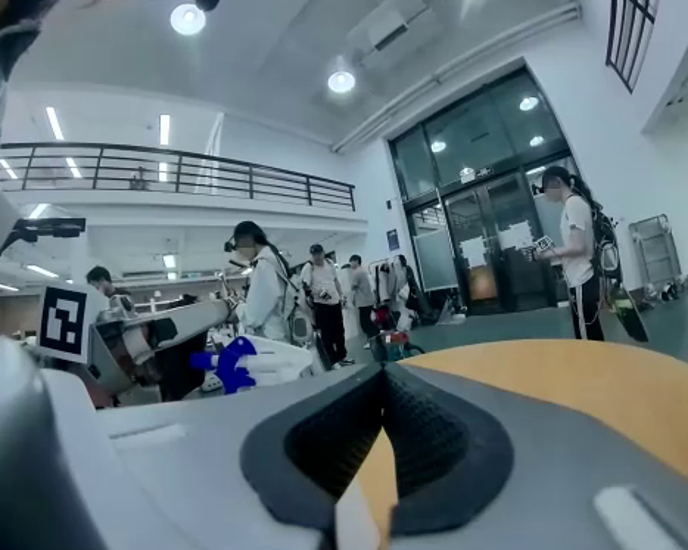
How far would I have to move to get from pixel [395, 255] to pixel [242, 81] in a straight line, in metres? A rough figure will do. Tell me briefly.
Just about 4.1 m.

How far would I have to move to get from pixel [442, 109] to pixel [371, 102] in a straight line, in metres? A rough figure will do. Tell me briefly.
Just about 1.4 m.

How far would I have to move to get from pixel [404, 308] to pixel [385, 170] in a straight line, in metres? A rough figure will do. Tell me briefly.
Just about 2.6 m.

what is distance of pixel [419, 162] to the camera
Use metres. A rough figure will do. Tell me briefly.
Roughly 3.6 m from the viewpoint.

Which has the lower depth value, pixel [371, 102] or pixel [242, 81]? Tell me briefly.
Should be pixel [242, 81].

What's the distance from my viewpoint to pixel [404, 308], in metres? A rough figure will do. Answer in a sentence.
It's 3.4 m away.

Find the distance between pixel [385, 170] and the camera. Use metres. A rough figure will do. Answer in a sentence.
It's about 3.8 m away.

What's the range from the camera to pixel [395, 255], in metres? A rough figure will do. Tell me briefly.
Maybe 3.8 m.

